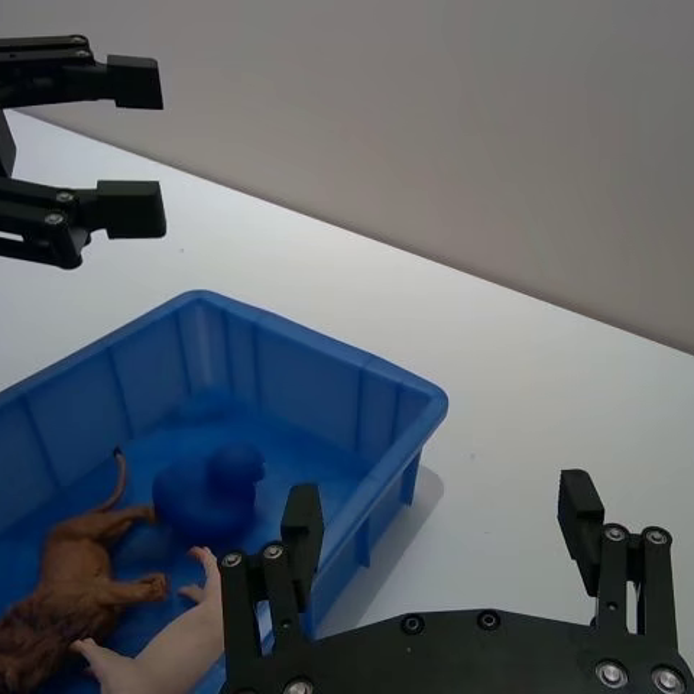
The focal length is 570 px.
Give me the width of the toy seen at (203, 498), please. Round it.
5 centimeters
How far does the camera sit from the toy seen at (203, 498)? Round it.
28 centimeters
